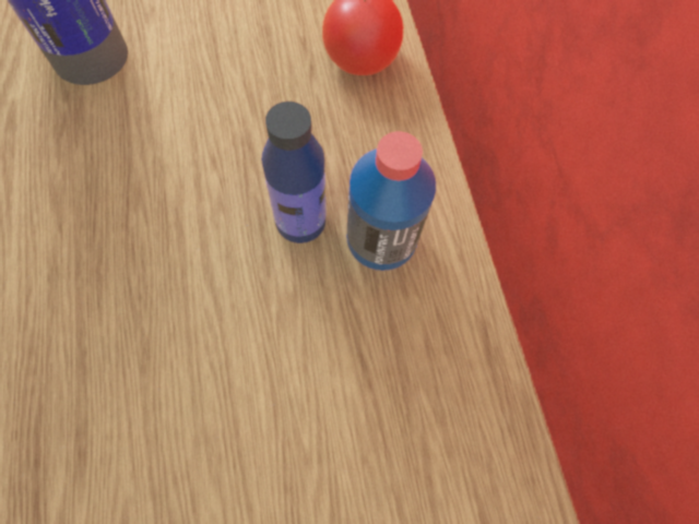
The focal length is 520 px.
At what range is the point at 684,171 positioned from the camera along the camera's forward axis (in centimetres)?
49.6

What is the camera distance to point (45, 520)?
1.233 feet

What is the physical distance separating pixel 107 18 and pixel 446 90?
76.3 cm

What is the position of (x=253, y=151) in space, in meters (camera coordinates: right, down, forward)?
(-0.091, -0.106, 0.500)

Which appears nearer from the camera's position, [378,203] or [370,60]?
[378,203]

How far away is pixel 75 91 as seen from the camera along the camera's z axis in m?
0.521

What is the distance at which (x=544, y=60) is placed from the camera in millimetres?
705

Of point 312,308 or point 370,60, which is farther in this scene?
point 370,60

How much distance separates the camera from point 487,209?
993mm

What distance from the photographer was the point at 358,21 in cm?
47.5

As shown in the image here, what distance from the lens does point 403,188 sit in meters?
0.357

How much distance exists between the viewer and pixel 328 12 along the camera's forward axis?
0.494 meters

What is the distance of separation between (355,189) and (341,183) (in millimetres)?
117

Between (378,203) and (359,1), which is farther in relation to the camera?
(359,1)

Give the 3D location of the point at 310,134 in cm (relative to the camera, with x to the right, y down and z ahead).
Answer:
(-2.6, -8.5, 34.8)

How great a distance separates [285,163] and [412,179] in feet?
0.286

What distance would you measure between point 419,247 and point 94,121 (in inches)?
13.23
